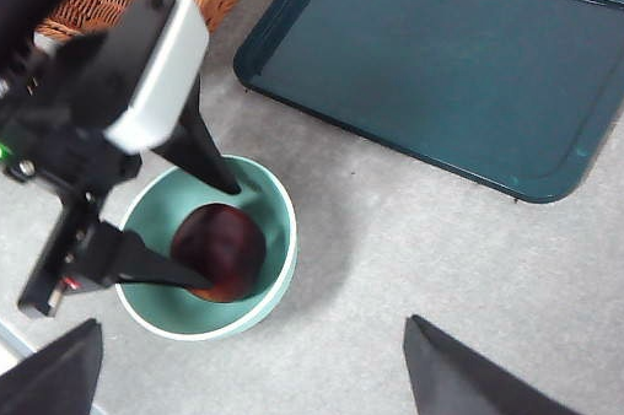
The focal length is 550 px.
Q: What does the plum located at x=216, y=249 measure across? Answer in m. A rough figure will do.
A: 0.06m
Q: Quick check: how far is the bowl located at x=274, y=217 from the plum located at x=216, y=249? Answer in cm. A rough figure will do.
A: 6cm
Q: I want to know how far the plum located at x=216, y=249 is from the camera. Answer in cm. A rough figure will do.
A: 32cm
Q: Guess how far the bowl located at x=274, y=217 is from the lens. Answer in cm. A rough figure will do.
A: 36cm
